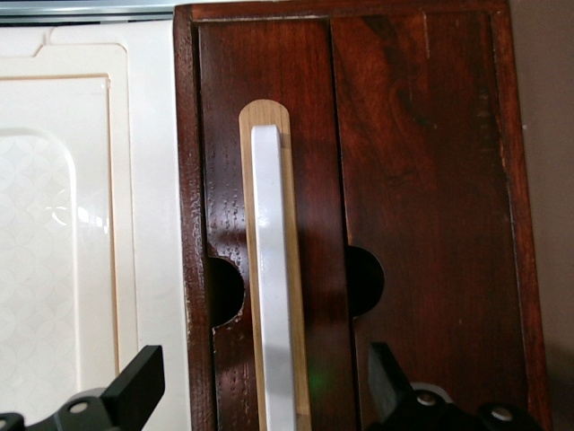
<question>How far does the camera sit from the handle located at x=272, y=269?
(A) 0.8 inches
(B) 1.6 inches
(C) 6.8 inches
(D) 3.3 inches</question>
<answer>C</answer>
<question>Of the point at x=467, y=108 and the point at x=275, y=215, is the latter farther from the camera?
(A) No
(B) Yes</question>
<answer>A</answer>
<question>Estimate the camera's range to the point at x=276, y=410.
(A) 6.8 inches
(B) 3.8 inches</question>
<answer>A</answer>
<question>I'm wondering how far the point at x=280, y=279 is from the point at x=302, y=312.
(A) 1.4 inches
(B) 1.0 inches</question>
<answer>A</answer>
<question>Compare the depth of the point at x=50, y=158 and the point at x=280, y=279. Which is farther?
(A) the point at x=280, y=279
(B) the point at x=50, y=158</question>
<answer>B</answer>
